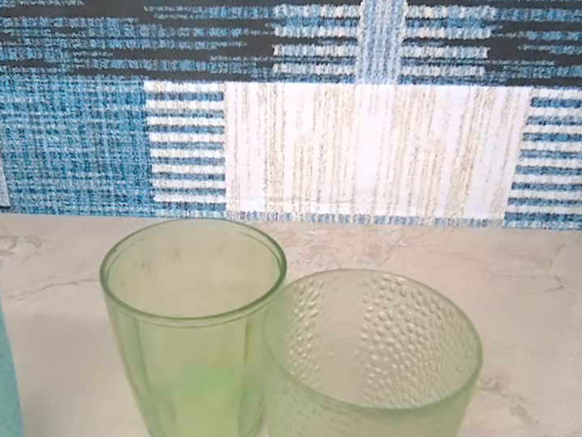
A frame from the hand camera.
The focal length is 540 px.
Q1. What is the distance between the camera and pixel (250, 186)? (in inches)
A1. 19.9

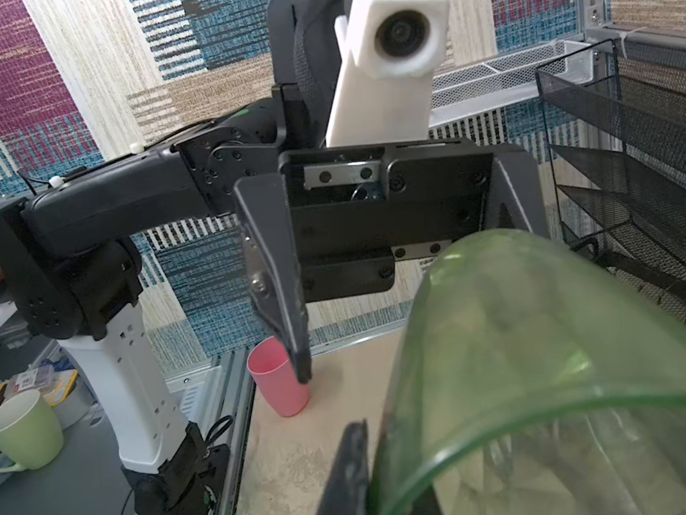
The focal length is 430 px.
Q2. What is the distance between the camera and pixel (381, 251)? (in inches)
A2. 8.7

